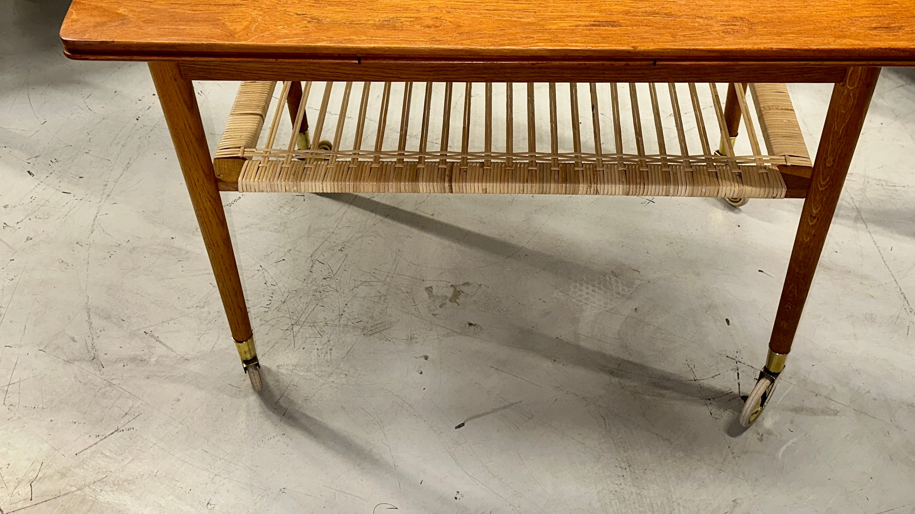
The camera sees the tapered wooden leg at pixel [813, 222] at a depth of 1.333 m.
